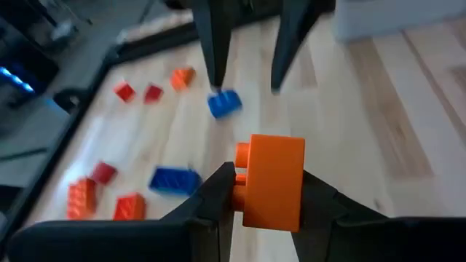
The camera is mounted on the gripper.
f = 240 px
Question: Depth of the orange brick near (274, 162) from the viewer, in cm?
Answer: around 8.0 centimetres

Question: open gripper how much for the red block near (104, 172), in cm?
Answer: around 3.0 centimetres

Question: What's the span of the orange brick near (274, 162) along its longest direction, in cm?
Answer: around 3.1 centimetres

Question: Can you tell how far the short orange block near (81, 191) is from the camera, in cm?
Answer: around 35.6 centimetres

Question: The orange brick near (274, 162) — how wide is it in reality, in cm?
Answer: around 1.9 centimetres

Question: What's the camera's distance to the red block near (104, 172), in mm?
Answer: around 370 millimetres

